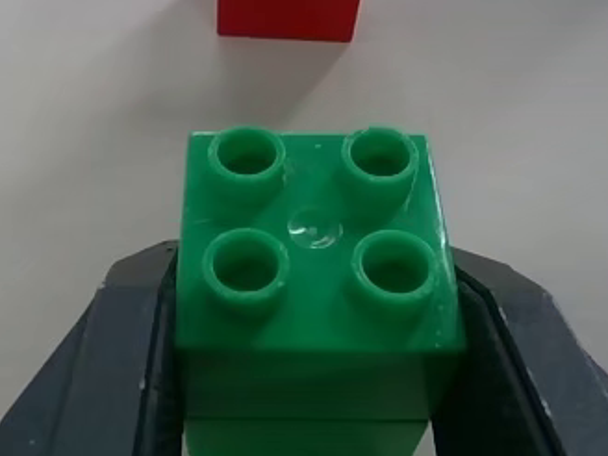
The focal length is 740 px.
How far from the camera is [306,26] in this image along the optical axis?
0.559 ft

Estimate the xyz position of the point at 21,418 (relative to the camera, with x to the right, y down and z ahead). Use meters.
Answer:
(-0.025, 0.017, 0.062)

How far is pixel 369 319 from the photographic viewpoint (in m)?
0.075

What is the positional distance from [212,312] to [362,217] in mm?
20

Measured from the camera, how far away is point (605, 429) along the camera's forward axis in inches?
2.47

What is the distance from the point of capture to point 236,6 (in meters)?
0.167

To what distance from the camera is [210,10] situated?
0.575 feet

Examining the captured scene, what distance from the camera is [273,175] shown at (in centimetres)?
8.1

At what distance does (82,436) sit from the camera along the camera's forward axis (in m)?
0.060

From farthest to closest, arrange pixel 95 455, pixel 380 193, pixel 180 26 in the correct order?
pixel 180 26 > pixel 380 193 > pixel 95 455

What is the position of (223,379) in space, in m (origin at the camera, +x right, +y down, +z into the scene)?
(-0.009, 0.016, 0.077)

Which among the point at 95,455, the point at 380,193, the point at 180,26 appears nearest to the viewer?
the point at 95,455

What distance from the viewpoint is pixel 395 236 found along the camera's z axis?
0.077m

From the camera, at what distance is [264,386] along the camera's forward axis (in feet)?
0.258

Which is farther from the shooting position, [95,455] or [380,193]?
[380,193]

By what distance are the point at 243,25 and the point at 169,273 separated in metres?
0.106

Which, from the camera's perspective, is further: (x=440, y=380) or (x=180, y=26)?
(x=180, y=26)

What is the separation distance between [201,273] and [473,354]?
2.9 centimetres

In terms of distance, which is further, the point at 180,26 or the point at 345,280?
the point at 180,26

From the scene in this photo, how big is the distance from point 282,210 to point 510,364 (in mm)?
29

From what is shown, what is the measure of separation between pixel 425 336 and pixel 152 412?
2.8cm

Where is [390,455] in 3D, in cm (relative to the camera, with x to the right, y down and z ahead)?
(1.1, 2.9, 9.5)
